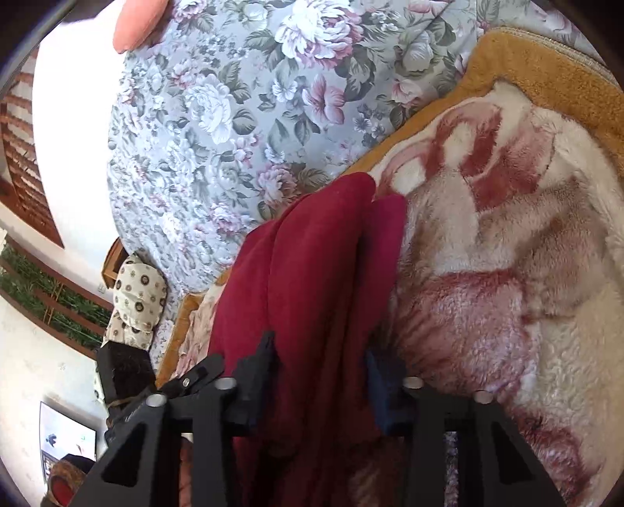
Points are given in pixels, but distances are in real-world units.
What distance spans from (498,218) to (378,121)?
21.3 centimetres

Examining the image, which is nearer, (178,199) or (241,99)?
(241,99)

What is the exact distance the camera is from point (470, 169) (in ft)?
0.38

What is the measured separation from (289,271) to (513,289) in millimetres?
106

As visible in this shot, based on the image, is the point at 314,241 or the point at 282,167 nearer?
the point at 314,241

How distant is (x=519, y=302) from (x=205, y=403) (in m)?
0.12

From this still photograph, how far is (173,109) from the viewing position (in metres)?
0.32

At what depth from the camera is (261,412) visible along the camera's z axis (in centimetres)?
7.4

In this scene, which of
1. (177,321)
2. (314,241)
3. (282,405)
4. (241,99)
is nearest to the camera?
(282,405)

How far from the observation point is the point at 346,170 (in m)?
0.30

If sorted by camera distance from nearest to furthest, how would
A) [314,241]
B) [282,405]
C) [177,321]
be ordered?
[282,405], [314,241], [177,321]

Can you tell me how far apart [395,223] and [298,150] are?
0.730ft

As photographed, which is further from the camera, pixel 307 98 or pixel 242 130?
pixel 242 130

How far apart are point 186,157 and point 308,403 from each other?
49.4cm

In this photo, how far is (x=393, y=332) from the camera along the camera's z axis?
12.0 cm

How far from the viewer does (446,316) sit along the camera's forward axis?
0.10m

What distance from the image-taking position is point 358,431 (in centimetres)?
9.7

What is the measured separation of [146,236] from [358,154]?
0.74 m

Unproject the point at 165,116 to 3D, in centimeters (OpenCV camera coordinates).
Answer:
(-29.6, -31.9, 33.5)

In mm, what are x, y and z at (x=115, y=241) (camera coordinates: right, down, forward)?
(-1155, -199, 1047)

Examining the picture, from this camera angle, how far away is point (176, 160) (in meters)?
0.41

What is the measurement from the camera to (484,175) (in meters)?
0.11

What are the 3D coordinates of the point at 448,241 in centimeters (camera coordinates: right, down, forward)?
(7.2, -1.9, 11.4)
